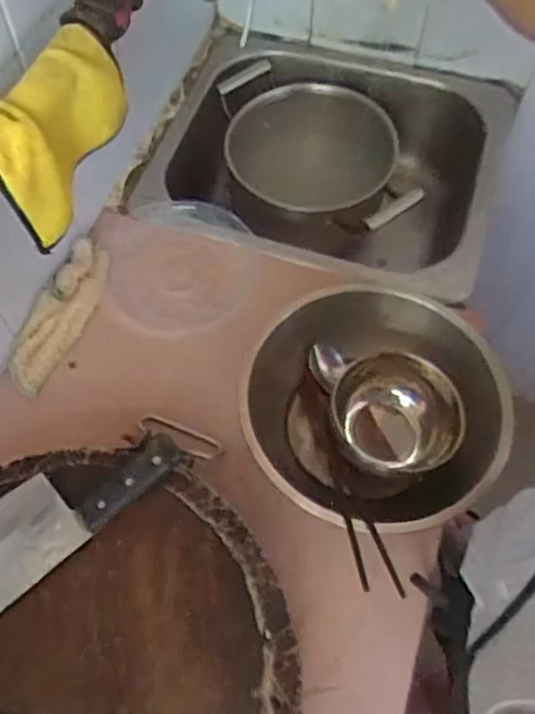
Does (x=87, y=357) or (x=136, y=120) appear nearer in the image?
(x=87, y=357)

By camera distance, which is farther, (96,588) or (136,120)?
(136,120)

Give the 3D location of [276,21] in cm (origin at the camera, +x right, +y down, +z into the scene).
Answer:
(1.2, -45.2, 88.6)

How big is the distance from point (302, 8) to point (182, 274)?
1.373ft

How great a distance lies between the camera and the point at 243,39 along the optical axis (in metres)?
0.900

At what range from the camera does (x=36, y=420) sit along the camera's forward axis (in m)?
0.670

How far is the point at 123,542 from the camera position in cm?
55.3

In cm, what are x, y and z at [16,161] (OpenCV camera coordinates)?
(-17.6, -13.7, 45.4)

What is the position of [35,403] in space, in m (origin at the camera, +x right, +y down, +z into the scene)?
(-0.238, 0.047, 0.676)

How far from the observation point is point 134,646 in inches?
20.71

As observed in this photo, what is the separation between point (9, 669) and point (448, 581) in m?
0.378

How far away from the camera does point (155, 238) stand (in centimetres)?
75.8

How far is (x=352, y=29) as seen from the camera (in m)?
0.861

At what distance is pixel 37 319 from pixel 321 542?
0.365 metres

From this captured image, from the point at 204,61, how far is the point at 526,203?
52.3cm

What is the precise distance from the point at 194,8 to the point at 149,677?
75.4 centimetres

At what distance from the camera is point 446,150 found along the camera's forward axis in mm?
899

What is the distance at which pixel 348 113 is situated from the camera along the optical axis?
88.1 cm

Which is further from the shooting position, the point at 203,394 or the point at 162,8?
the point at 162,8

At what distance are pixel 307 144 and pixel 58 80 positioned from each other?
1.549 ft

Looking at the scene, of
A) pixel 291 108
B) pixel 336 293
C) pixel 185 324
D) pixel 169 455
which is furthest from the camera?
pixel 291 108

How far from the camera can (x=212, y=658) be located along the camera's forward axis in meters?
0.524

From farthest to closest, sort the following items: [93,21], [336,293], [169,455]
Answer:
[336,293]
[169,455]
[93,21]
